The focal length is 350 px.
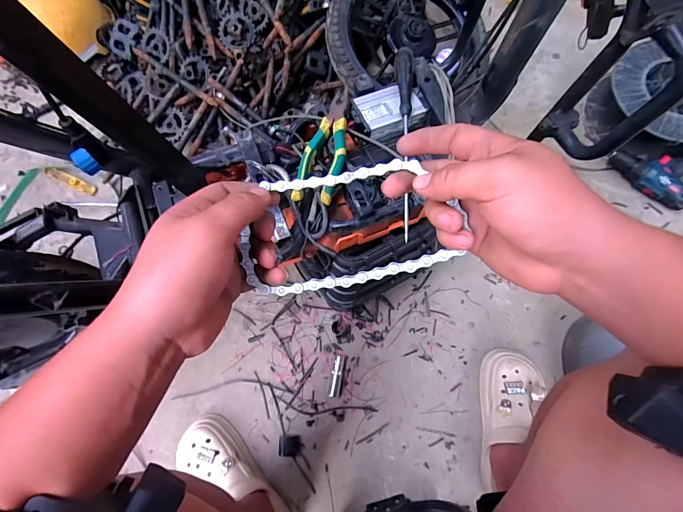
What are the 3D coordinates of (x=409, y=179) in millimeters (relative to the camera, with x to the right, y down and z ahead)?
(49, -55, 256)

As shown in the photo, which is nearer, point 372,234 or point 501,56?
point 501,56

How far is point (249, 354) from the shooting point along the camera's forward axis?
755mm

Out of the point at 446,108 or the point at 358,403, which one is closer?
the point at 446,108

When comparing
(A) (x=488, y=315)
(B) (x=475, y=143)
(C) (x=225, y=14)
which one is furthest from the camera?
(C) (x=225, y=14)

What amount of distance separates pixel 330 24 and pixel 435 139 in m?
0.71

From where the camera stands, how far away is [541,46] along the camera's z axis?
3.299 ft

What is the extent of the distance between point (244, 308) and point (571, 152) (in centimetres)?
65.9

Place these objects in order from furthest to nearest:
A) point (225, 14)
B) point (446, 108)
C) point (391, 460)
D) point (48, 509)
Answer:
point (225, 14) → point (391, 460) → point (446, 108) → point (48, 509)

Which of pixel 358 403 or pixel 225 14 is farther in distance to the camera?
pixel 225 14

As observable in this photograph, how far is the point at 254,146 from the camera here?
1.752 feet

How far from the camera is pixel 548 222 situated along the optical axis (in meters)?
0.19

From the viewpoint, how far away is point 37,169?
3.018 feet

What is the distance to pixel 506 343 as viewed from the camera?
29.75 inches

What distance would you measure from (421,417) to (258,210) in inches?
24.92

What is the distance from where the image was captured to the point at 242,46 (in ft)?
2.85

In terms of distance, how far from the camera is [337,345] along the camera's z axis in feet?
2.47

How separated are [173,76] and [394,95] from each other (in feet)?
2.08

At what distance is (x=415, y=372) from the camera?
29.02 inches

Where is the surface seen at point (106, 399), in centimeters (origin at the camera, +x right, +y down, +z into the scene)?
(-12.8, 7.8, 19.2)

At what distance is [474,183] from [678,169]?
0.97 metres

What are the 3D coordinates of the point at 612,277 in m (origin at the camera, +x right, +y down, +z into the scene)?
(0.148, 0.012, 0.193)

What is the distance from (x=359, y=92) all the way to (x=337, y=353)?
1.654ft
